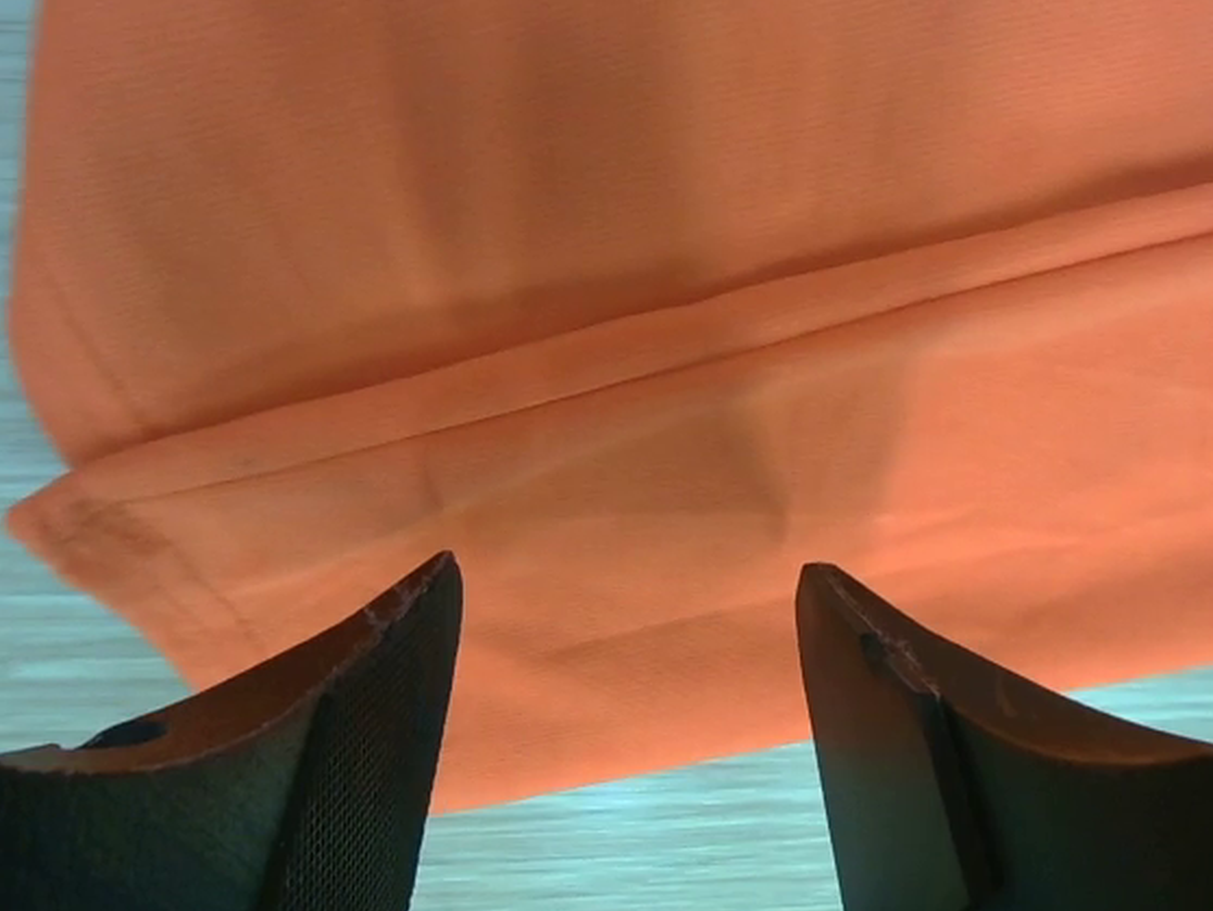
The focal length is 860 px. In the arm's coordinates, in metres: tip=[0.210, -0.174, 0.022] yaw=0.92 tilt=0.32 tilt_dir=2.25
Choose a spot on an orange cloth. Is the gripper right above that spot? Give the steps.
Orange cloth: at (644, 279)
Where the gripper would land: (630, 533)
Error right in the image ≈ 0.002 m
Error up in the image ≈ 0.050 m
Image right, in the arm's axes = (cos(yaw), sin(yaw)) = (cos(0.92), sin(0.92)) = (0.606, 0.796)
Image up, in the arm's axes = (-sin(yaw), cos(yaw)) = (-0.796, 0.606)
Move = error right × image right + error up × image up = 0.002 × (0.606, 0.796) + 0.050 × (-0.796, 0.606) = (-0.039, 0.032) m
Goal = tip + move = (0.210, -0.174) + (-0.039, 0.032) = (0.171, -0.142) m
Distance to move = √((-0.039)² + 0.032²) = 0.050 m
Lined up (within 0.02 m)? 0.050 ≥ 0.02, so no
